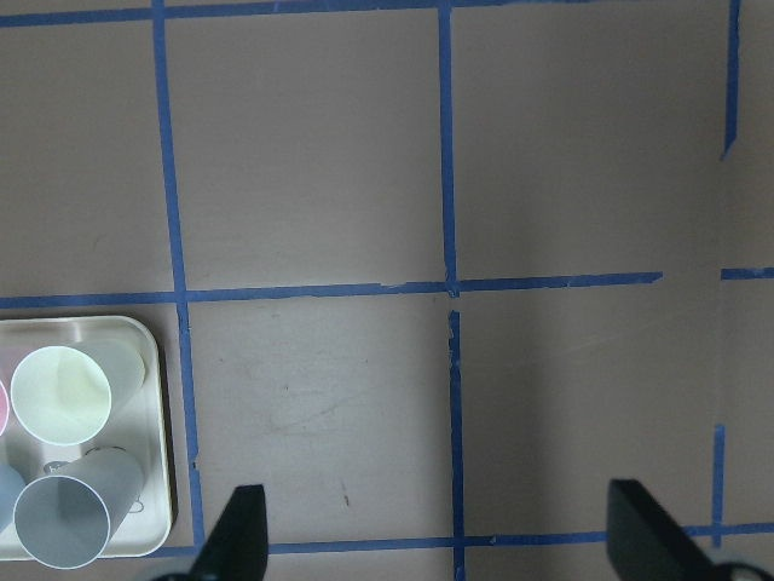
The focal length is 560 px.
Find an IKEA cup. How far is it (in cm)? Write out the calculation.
Location: (70, 511)
Endpoints: (61, 468), (103, 548)
Span in the image = √((103 - 61)² + (548 - 468)²) = 90 px
Physical span ≈ 7.2 cm
Distance = focal length · physical span / span in the image = 560 · 7.2 / 90 = 44.8 cm
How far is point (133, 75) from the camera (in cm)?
47.2
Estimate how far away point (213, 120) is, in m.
0.476
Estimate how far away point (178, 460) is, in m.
0.511
